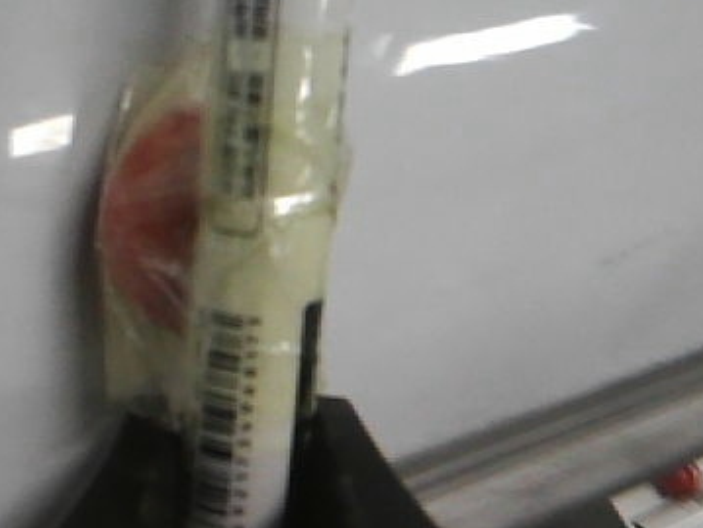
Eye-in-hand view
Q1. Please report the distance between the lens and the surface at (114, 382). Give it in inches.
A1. 4.3 in

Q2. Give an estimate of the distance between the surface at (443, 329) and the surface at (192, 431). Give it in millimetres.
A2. 70 mm

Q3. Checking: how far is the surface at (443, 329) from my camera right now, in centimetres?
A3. 15.9 cm

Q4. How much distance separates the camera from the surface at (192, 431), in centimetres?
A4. 9.6 cm

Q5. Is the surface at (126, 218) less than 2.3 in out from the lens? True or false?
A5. false

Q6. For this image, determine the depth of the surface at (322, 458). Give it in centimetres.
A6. 9.9 cm

